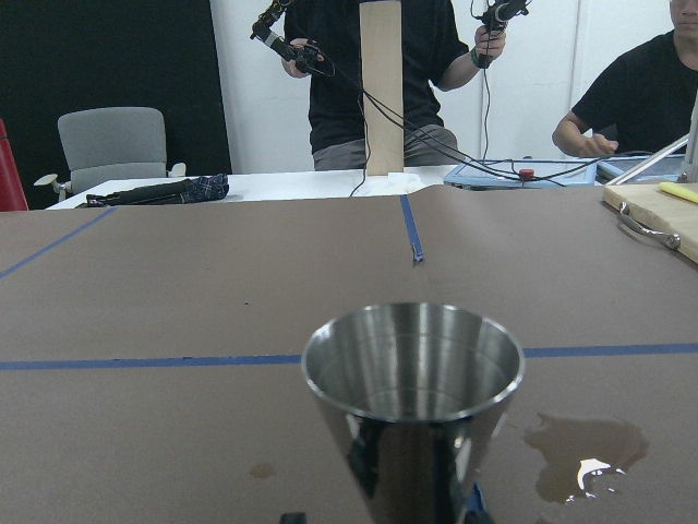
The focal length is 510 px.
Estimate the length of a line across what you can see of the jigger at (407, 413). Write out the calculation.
True size: about 3.6 cm
Opposite edges: (322, 413), (503, 413)
Apparent size = 503 - 322 = 181 px
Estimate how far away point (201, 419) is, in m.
0.277
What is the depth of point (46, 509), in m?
0.225
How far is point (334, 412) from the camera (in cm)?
9.9
